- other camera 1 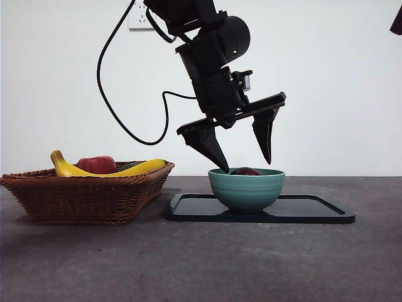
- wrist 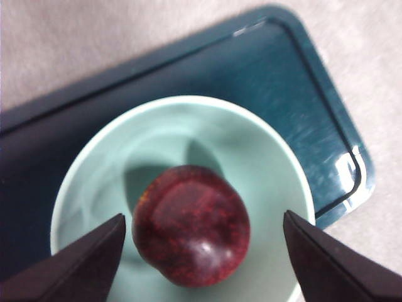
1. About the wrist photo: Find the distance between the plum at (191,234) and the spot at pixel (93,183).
Approx. 5.9 centimeters
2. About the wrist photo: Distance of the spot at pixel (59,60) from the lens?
Approx. 17.8 centimeters
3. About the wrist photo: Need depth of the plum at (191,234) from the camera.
Approx. 12.9 centimeters
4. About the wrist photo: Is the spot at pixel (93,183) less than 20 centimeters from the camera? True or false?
True
